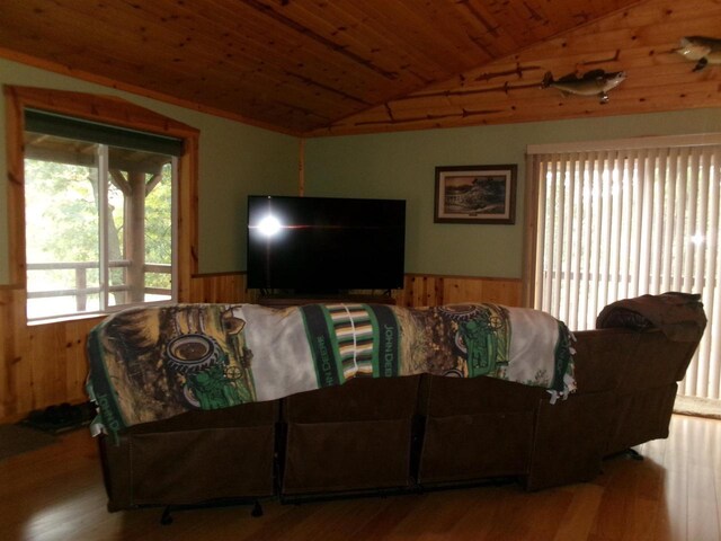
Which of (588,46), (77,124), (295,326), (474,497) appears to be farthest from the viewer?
(588,46)

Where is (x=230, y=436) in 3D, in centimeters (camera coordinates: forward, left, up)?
(233, 54, -69)

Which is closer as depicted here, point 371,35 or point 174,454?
point 174,454

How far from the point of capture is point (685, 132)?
14.7ft

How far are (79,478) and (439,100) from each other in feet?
14.2

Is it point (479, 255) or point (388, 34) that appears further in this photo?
point (479, 255)

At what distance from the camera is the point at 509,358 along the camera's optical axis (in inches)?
98.4

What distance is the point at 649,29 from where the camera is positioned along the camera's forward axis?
451 cm

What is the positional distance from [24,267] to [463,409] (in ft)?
9.54

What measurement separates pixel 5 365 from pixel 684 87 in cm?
530

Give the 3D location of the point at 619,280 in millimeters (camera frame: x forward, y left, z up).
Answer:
(4719, -2164, -80)

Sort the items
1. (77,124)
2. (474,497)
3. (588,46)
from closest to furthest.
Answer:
(474,497) < (77,124) < (588,46)

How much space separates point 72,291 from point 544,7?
200 inches

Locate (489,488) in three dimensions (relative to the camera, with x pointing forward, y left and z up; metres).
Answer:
(2.81, -0.64, -1.09)

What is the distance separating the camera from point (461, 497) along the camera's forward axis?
2.72m

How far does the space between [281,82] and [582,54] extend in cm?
257

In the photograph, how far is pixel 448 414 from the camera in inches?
99.1

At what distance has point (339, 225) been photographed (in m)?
5.33

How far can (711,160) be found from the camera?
4402mm

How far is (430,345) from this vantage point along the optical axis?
2.40 m

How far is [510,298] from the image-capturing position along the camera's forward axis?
5.27 meters

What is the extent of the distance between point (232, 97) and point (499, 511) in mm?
3870

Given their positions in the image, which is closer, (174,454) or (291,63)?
(174,454)
